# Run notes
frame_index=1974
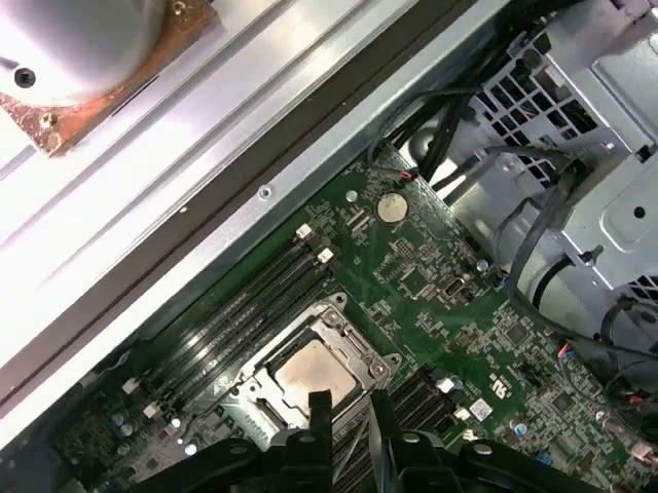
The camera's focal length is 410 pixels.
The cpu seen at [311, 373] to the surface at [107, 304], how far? Around 6.6in
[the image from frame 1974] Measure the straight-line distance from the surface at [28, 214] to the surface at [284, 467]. Around 11.4in
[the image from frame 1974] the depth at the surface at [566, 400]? Around 11.0in
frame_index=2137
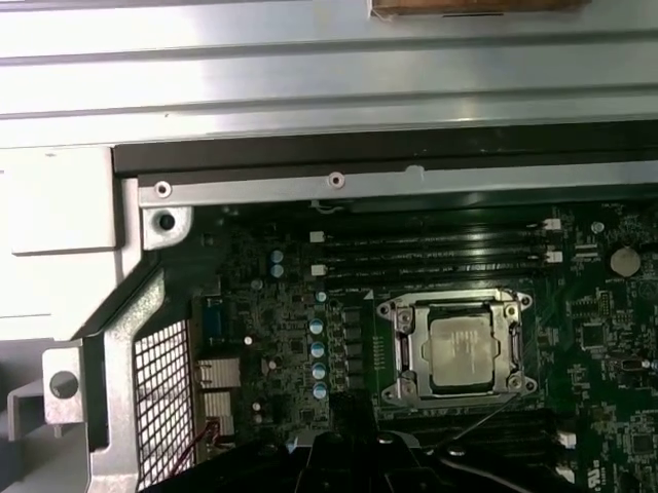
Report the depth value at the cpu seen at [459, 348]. Around 10.2in
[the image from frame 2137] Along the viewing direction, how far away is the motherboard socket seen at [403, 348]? Around 10.3in
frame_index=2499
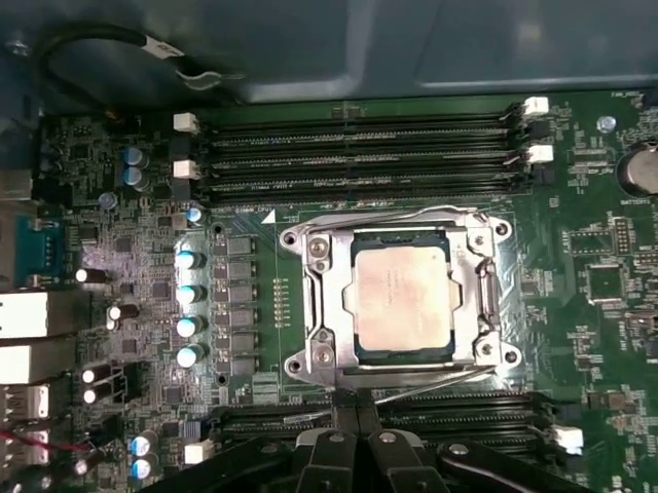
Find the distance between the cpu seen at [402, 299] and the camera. Around 6.8in
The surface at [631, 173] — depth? Around 7.0in
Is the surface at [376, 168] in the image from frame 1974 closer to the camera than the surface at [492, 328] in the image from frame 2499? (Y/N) N
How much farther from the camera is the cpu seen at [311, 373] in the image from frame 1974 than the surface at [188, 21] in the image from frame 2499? 5.3in
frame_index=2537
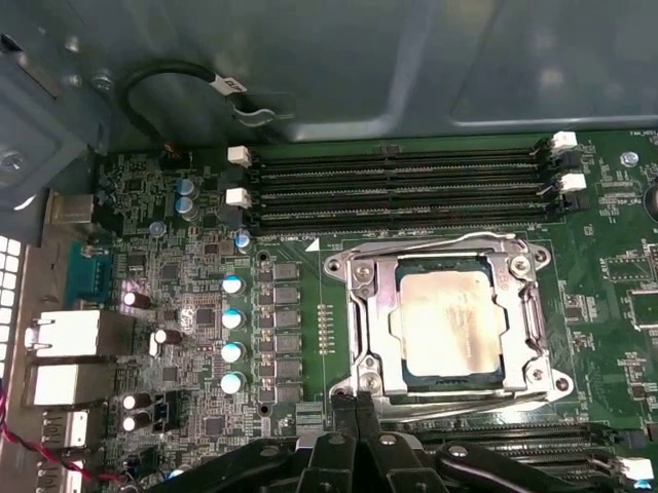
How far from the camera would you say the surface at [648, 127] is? Around 7.9in
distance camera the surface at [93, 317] Around 6.0in
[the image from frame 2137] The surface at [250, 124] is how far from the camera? Around 11.4in
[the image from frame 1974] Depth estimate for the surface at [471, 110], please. Around 11.2in
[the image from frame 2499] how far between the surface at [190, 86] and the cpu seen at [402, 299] Around 5.0in
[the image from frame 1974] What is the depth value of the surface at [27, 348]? Around 4.8in
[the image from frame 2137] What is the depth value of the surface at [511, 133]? Around 4.6in
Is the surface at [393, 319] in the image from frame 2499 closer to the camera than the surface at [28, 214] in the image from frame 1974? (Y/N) Y
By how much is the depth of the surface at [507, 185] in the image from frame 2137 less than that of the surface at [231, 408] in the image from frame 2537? 2.1in
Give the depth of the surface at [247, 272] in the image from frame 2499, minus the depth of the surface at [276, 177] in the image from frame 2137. 2.2in
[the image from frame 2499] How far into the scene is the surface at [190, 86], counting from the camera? Around 6.7in
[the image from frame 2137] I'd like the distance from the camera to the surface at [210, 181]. Around 4.6in
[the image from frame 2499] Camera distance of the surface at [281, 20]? Around 5.3in
